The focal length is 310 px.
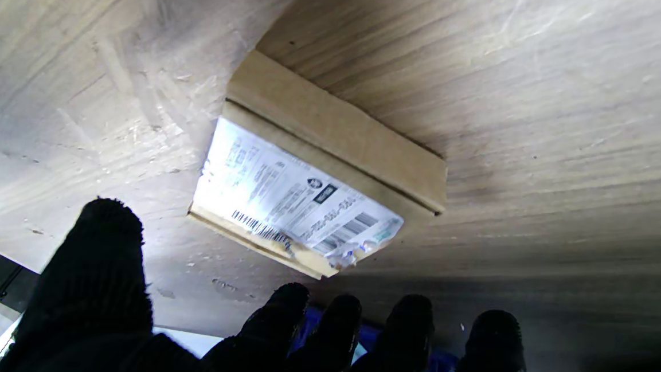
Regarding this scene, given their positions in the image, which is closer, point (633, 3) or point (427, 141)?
point (633, 3)

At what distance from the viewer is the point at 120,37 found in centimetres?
14.2

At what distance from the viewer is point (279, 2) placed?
118 mm

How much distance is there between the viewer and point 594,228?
0.569 feet

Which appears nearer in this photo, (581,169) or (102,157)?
(581,169)

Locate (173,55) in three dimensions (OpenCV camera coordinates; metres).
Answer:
(-0.074, -0.062, 0.144)

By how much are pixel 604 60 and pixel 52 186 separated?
0.396 metres

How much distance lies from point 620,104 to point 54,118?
0.998ft

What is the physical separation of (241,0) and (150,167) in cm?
14.8

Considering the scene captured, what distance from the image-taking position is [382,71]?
13.1 cm

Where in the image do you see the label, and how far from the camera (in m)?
[292,199], 0.144 m

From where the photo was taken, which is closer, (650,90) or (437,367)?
(650,90)

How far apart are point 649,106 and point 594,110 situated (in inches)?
0.64

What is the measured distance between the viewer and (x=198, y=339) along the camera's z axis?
70.8 centimetres

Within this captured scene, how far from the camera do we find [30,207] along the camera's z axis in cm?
33.2

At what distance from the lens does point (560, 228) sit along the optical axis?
0.178 metres

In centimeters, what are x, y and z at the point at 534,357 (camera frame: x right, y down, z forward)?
(19.9, 16.9, 31.5)

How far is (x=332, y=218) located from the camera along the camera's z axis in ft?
0.480
